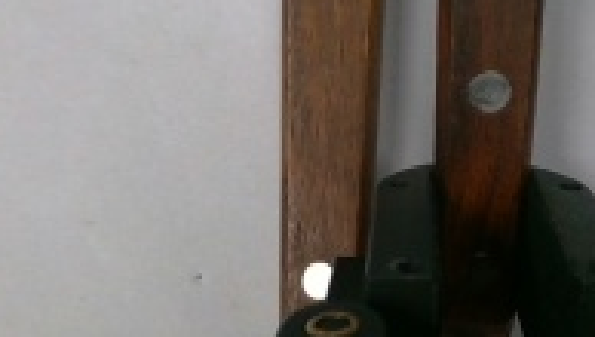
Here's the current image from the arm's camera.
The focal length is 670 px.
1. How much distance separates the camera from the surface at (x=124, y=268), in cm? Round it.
12 cm
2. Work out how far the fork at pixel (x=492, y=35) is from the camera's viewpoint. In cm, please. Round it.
8 cm
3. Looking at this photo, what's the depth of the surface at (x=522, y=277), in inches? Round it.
3 in
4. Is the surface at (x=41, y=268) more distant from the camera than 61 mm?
yes
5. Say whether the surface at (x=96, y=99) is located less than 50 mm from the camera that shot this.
no
